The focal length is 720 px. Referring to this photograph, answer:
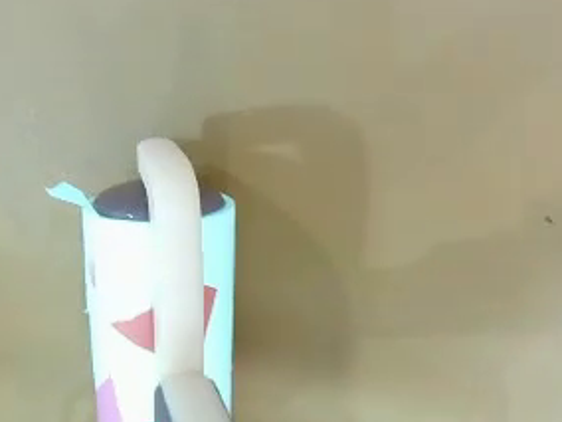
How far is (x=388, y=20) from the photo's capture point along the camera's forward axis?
21.5 cm

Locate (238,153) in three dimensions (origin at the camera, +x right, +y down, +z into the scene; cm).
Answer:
(-1.4, -1.9, 23.8)

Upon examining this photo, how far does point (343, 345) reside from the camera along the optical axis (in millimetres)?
253

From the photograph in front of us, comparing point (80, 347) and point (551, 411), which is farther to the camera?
point (80, 347)

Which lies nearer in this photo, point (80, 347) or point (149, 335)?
point (149, 335)

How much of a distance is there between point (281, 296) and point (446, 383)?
6.8cm

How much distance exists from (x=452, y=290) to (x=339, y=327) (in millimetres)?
43

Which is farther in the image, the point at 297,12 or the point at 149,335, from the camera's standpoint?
the point at 297,12

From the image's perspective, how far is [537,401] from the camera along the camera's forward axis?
0.800ft

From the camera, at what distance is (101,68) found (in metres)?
0.238

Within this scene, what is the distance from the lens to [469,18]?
0.687ft

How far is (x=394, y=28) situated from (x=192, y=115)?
7.2 centimetres

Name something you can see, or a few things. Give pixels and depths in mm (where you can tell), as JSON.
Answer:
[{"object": "table", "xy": [519, 137], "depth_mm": 217}, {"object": "lint roller", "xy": [167, 345]}]

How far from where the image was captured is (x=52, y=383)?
0.290m

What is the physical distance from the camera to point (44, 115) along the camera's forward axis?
0.248 metres

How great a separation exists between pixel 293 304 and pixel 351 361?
3.0cm

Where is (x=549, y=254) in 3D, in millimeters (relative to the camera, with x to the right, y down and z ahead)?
(89, 12, 226)

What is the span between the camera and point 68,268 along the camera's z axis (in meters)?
0.269
